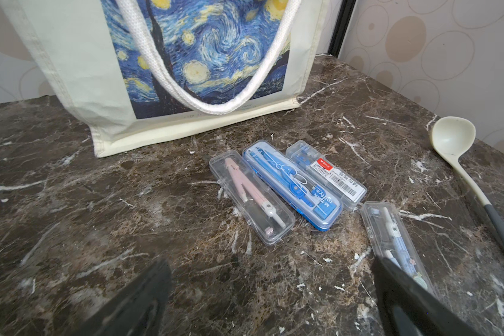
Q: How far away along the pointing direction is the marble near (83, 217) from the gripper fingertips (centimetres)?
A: 11.0 cm
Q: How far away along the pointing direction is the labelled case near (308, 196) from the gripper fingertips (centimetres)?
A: 14.9 cm
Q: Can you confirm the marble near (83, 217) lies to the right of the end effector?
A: No
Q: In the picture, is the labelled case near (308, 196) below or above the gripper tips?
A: Above
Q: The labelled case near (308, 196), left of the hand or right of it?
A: Right
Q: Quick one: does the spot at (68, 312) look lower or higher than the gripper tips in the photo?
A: Lower
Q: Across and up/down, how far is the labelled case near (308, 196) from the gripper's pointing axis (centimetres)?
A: Right: 4.9 cm / down: 7.5 cm
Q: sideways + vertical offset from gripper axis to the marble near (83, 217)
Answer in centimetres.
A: Left: 21.1 cm / down: 7.3 cm
